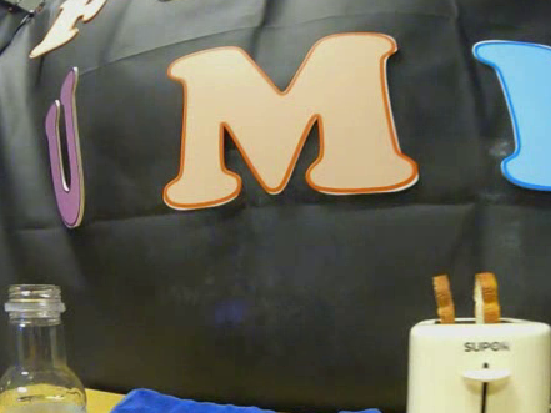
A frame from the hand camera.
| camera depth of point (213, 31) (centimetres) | 72.8 |
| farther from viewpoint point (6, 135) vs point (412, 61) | point (6, 135) |
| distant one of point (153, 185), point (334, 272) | point (153, 185) |
